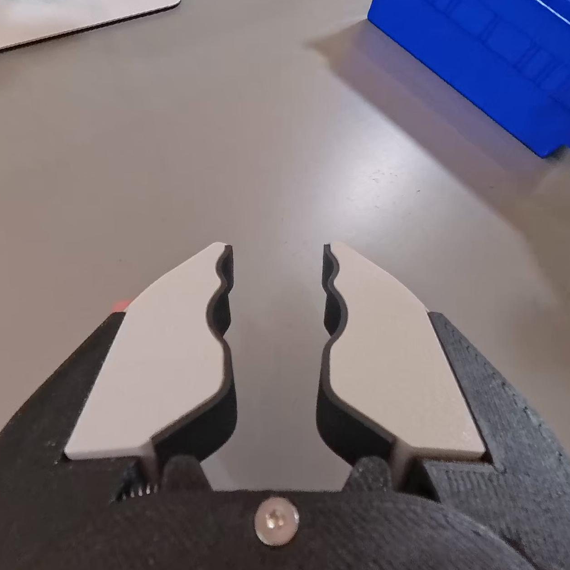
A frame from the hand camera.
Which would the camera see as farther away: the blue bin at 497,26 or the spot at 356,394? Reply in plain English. Looks like the blue bin at 497,26.
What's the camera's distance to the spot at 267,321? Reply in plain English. Estimated at 21.5 centimeters.
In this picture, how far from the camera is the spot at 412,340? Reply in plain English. Roughly 8.5 centimeters from the viewpoint.
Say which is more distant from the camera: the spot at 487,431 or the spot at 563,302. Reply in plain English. My answer is the spot at 563,302.
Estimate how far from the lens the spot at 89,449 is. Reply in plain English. Depth: 6.3 centimeters.
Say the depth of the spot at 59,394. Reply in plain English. Around 7.2 centimeters.
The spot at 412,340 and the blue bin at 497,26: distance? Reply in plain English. Roughly 41.6 centimeters.
